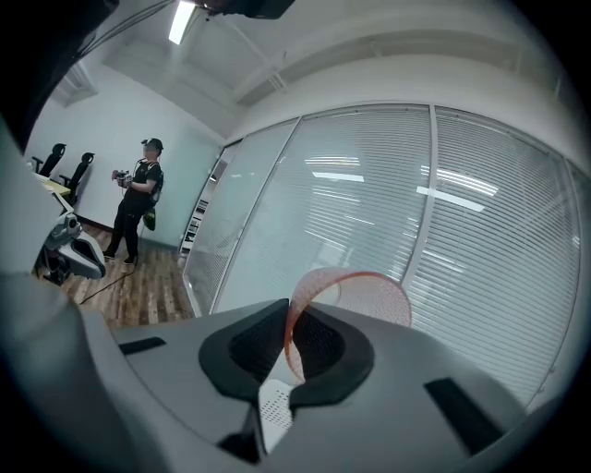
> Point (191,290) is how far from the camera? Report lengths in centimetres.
Looks like 147.8 centimetres.
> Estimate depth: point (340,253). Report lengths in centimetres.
66.0 centimetres from the camera.
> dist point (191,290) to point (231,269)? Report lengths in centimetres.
About 96.0 centimetres apart.
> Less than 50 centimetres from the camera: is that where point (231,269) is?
no
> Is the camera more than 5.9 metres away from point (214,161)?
no
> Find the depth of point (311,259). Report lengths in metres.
Around 0.738 metres.
